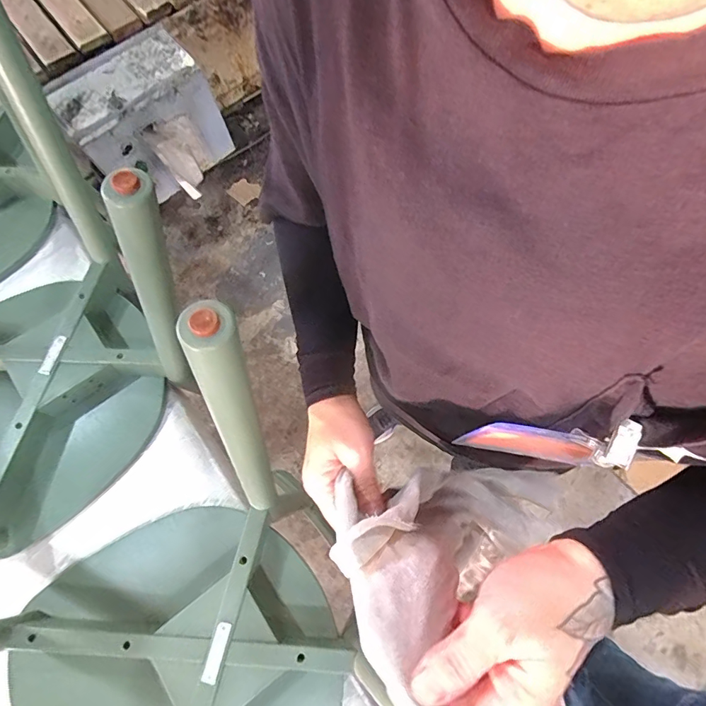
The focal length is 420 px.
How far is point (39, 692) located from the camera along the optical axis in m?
0.531

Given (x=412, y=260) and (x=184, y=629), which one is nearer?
(x=412, y=260)

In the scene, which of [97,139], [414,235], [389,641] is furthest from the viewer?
[97,139]

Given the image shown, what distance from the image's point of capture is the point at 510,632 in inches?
7.98

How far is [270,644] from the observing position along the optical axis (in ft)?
1.741

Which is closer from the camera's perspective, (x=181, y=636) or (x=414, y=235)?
(x=414, y=235)

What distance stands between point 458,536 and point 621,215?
277 mm

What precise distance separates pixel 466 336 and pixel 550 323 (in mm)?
48

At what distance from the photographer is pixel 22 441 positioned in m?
0.625

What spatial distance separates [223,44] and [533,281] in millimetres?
1596

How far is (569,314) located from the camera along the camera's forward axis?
0.184 meters

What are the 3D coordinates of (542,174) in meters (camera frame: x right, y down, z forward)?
(0.076, -0.072, 0.168)

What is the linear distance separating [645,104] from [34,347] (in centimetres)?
79.9

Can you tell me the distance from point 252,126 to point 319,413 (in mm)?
1799

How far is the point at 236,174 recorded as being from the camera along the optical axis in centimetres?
169.3

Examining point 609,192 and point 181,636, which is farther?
point 181,636

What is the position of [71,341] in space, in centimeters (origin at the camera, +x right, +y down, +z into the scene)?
(-44.9, -1.9, 66.8)

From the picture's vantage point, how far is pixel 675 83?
5.19 inches

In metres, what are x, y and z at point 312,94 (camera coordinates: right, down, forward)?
(-0.022, -0.138, 0.224)

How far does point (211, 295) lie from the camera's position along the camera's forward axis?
160.5 centimetres

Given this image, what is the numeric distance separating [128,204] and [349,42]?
0.223 meters

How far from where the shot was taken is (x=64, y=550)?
632 mm

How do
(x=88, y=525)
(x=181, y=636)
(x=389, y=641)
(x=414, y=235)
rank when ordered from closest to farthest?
(x=414, y=235)
(x=389, y=641)
(x=181, y=636)
(x=88, y=525)
